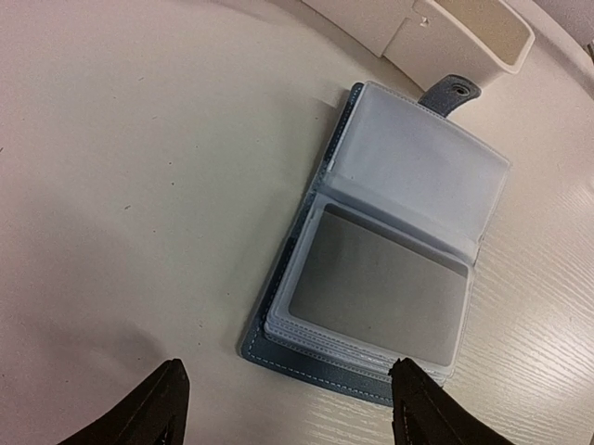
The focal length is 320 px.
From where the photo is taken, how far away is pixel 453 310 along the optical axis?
13.6 centimetres

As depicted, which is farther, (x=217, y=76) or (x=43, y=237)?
(x=217, y=76)

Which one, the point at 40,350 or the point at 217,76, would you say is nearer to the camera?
the point at 40,350

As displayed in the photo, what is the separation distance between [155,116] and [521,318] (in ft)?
0.827

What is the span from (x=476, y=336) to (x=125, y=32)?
0.290m

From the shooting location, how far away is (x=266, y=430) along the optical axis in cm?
12.1

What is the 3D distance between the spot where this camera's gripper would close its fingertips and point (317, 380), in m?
0.043

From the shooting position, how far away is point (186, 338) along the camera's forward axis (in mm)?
128

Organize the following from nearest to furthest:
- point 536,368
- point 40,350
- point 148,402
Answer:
point 148,402, point 40,350, point 536,368

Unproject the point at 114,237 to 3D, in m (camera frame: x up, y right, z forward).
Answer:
(-0.010, -0.082, 0.134)

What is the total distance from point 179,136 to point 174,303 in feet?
0.273

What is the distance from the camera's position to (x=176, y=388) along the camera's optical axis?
0.085 metres

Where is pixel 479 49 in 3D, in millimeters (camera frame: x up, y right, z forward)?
(87, 100, 128)

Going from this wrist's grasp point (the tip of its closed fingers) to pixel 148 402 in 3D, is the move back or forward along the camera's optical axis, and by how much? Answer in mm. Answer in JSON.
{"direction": "back", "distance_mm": 27}

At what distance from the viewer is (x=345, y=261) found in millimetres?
135

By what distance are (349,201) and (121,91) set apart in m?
0.141

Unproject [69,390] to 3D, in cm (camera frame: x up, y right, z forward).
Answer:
(-8.3, -10.4, 10.9)

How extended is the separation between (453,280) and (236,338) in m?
0.108

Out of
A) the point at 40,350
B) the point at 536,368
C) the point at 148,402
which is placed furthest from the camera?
the point at 536,368

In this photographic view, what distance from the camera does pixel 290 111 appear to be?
168mm

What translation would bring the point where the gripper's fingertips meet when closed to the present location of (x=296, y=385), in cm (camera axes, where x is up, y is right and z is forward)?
(-2.4, 0.4, 3.7)

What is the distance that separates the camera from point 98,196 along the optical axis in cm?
13.8

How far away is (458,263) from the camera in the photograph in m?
0.146

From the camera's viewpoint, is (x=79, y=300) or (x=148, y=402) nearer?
(x=148, y=402)

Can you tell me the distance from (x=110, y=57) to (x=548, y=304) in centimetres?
33.9

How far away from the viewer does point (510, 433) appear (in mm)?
136

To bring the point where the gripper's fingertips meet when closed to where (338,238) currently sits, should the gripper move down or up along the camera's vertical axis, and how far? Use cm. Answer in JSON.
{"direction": "up", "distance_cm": 4.3}
